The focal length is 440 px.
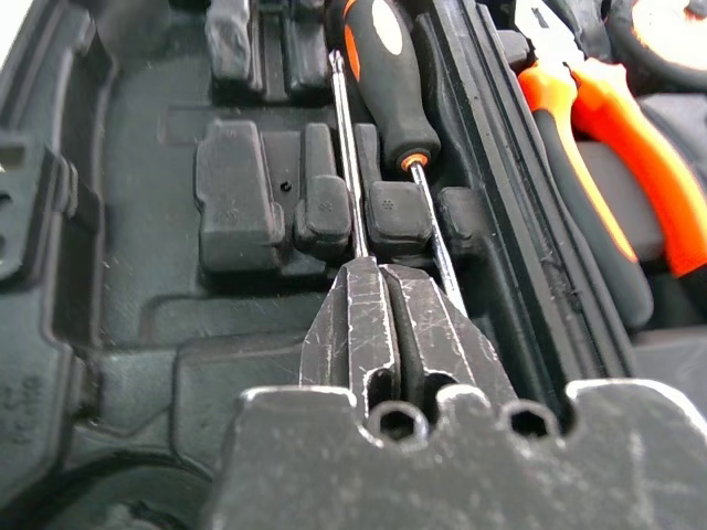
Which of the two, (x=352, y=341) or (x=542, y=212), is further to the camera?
(x=542, y=212)

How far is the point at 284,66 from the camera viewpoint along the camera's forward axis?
0.16m

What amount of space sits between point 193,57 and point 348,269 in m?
0.12

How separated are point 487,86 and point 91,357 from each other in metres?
0.14

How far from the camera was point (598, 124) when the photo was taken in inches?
6.22

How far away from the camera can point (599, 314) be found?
0.371ft

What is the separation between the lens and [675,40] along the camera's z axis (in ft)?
0.58

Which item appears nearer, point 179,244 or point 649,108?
point 179,244

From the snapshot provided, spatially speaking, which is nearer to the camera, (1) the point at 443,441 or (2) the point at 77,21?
(1) the point at 443,441

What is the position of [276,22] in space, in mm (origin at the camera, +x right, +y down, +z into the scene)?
(-29, -96, 174)

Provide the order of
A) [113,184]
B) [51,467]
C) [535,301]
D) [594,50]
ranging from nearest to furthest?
[51,467] → [535,301] → [113,184] → [594,50]

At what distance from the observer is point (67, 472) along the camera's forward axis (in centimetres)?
9.0

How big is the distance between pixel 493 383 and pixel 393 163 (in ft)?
0.31

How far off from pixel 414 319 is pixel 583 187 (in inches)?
3.64

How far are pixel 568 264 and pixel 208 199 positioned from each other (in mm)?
100

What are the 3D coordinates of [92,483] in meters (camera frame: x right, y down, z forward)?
(-0.055, 0.048, 0.093)

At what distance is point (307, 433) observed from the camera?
1.88 inches

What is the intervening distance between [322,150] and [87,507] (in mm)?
108

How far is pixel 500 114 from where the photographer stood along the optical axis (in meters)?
0.14

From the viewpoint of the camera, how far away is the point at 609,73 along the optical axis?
16.1 centimetres

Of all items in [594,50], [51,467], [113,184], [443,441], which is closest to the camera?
[443,441]

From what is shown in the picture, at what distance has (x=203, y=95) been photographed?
0.16 meters

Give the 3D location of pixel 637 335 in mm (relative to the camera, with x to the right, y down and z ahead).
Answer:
(78, 20, 119)
